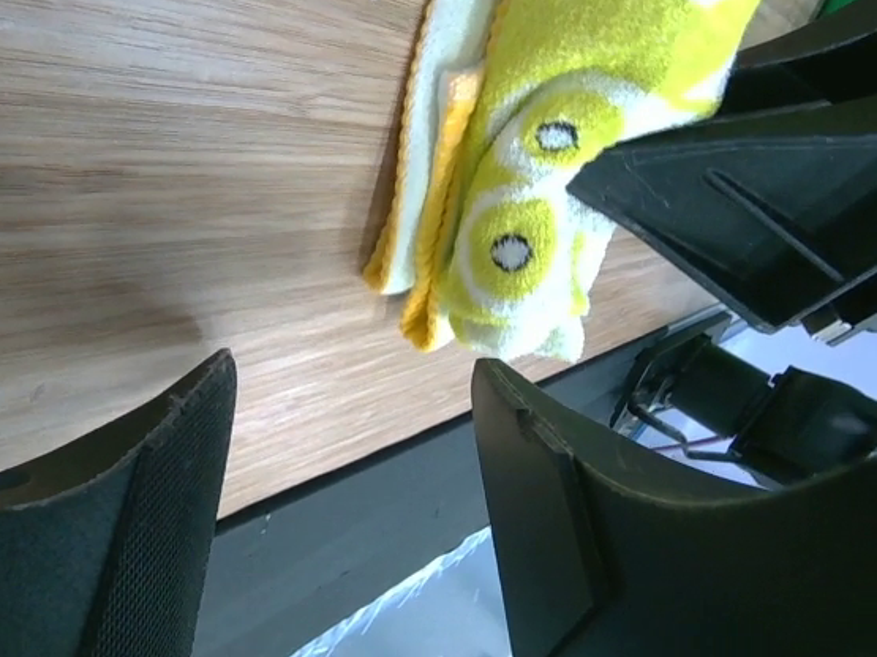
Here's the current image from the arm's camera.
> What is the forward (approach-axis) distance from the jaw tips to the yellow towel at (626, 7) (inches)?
1.8in
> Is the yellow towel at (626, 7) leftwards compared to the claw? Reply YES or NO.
NO
